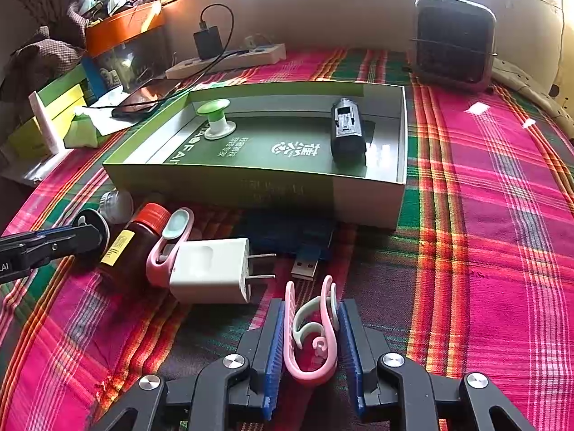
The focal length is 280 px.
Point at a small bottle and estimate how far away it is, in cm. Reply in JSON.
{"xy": [123, 261], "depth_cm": 13.1}
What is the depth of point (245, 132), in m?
0.254
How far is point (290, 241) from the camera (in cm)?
15.3
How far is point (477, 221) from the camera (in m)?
0.159
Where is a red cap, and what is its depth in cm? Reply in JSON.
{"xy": [153, 216], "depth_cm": 15.5}
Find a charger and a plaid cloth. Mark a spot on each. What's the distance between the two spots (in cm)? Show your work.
Charger: at (211, 271), depth ≈ 13.2 cm
Plaid cloth: at (506, 269), depth ≈ 13.4 cm
Difference across the image ≈ 16.4 cm
Depth difference = 13.4 − 13.2 = 0.2 cm
Total distance = √(difference across the image² + depth difference²) = √(16.4² + 0.2²) = 16.4 cm
